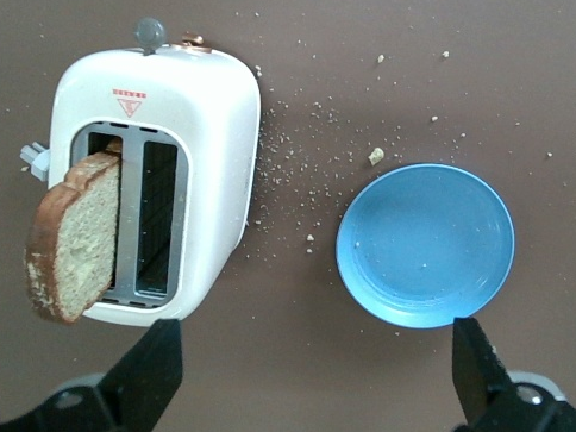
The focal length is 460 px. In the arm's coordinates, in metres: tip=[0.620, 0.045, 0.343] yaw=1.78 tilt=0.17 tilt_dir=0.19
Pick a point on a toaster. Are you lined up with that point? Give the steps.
Toaster: pixel (179, 101)
Where the gripper would land: (338, 128)
Offset right in the picture ≈ -0.110 m
Offset up in the picture ≈ 0.056 m
Picture right, in the arm's axes = (cos(yaw), sin(yaw)) = (cos(1.78), sin(1.78)) = (-0.208, 0.978)
Picture up, in the arm's axes = (-sin(yaw), cos(yaw)) = (-0.978, -0.208)
Move = offset right × picture right + offset up × picture up = -0.110 × (-0.208, 0.978) + 0.056 × (-0.978, -0.208) = (-0.032, -0.119) m
Goal = tip + move = (0.620, 0.045) + (-0.032, -0.119) = (0.588, -0.074) m
Length of the move = √((-0.032)² + (-0.119)²) = 0.123 m
Lined up (within 0.02 m)? 0.123 ≥ 0.02, so no
